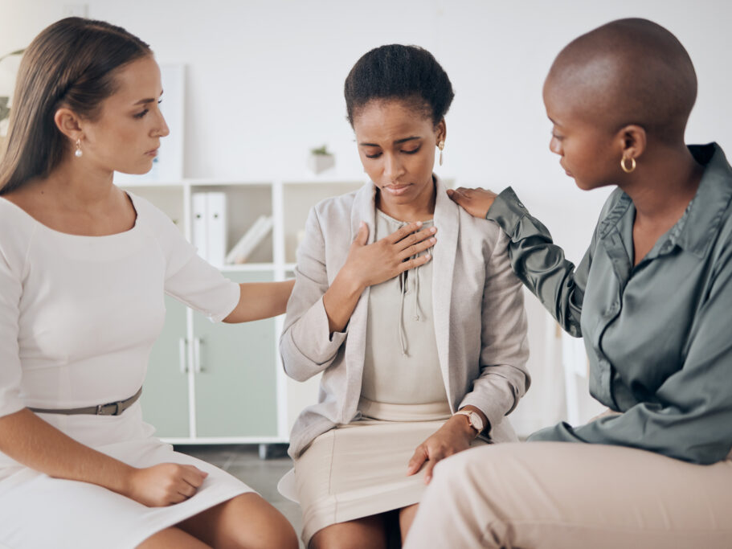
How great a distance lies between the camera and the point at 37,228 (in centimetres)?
115

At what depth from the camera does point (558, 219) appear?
3.51 m

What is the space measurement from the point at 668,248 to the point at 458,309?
459 millimetres

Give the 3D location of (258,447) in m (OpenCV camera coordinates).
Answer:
(-0.56, 0.90, 3.47)

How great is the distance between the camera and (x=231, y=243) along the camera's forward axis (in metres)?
3.55

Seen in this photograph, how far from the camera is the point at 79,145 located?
1.20m

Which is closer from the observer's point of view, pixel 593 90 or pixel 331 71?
pixel 593 90

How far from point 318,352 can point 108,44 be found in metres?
0.69

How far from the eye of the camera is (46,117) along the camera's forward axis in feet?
3.83

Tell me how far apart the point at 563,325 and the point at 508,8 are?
2678 millimetres

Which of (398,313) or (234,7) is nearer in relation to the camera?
(398,313)

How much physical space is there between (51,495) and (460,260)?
86 centimetres

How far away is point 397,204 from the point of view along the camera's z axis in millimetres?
1481

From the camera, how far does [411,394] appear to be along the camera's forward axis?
54.9 inches

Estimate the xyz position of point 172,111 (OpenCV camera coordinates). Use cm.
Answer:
(-103, -87, 355)

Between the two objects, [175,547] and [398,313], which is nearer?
[175,547]

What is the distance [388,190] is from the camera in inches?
55.4

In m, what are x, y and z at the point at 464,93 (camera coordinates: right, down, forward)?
(0.52, -0.96, 3.55)

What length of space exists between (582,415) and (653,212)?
2.51 meters

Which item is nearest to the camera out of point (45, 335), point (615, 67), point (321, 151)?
point (615, 67)

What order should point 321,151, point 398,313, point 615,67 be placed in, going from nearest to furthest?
1. point 615,67
2. point 398,313
3. point 321,151

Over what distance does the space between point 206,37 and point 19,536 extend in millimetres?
3060

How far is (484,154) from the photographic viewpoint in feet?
11.7
